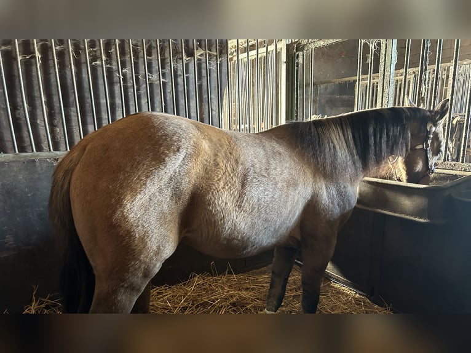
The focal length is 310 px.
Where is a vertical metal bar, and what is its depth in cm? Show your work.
Position in the image: (452, 95)
Edge pixels: (446, 158), (457, 39)
Apparent size = √((457 - 446)² + (158 - 39)²) = 120 px
Real size ≈ 66.7 cm
Distance = focal length × real size / apparent size = 310 × 66.7 / 120 = 172.3 cm
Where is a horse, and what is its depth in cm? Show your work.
Position in the image: (218, 198)
Edge pixels: (55, 235), (439, 146)
Apparent size = √((439 - 55)² + (235 - 146)²) = 394 px
Real size ≈ 206.8 cm
Distance = focal length × real size / apparent size = 310 × 206.8 / 394 = 162.7 cm
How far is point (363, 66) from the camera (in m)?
1.827
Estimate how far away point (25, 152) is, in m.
1.854
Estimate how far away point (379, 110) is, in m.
1.898
